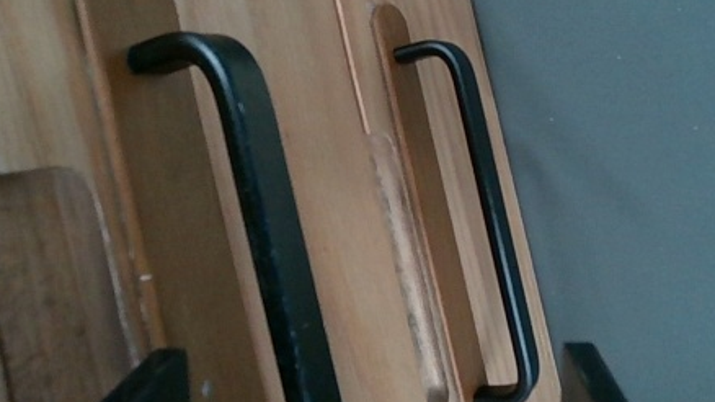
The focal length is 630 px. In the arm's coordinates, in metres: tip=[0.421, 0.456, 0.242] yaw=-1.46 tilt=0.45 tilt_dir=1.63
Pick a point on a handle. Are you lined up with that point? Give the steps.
Handle: at (490, 397)
Going straight down, the gripper lands at: (369, 354)
Error right in the picture ≈ -0.011 m, ignoring height (the point only appears right of the landing spot because of the viewpoint)
Error up in the picture ≈ -0.076 m
Picture right, in the arm's axes = (cos(yaw), sin(yaw)) = (cos(-1.46), sin(-1.46)) = (0.111, -0.994)
Picture up, in the arm's axes = (-sin(yaw), cos(yaw)) = (0.994, 0.111)
Move = error right × picture right + error up × picture up = -0.011 × (0.111, -0.994) + (-0.076) × (0.994, 0.111) = (-0.077, 0.002) m
Target = tip + move = (0.421, 0.456) + (-0.077, 0.002) = (0.344, 0.458) m
Distance to move = √((-0.077)² + 0.002²) = 0.077 m
Lined up (within 0.02 m)? 0.077 ≥ 0.02, so no
